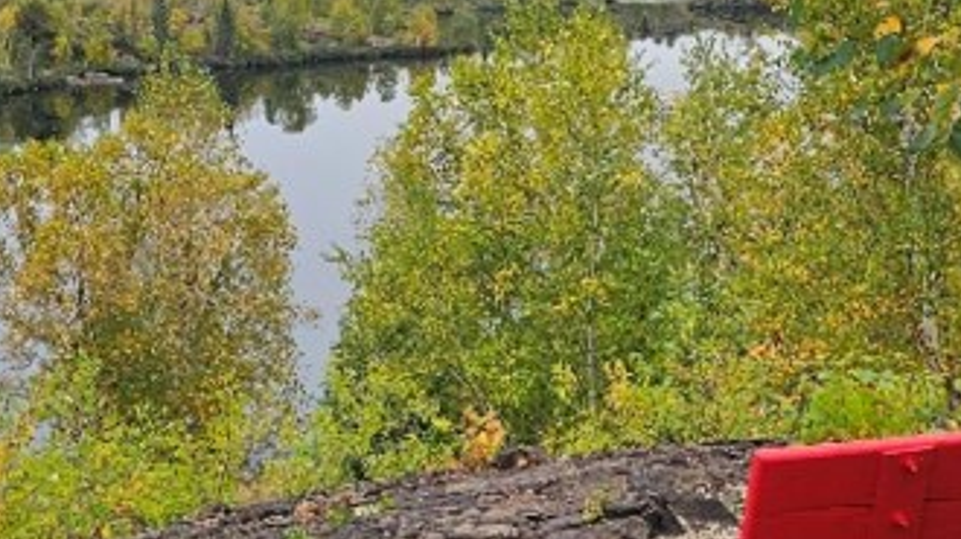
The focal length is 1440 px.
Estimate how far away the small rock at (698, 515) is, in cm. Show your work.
Endpoints: (664, 509), (732, 504)
Physical size: about 31.5 cm
Size in pixels = sqrt((732 - 664)^2 + (509 - 504)^2) = 68 px
Depth = focal length * physical size / size in pixels = 1440 * 31.5 / 68 = 667.1 cm
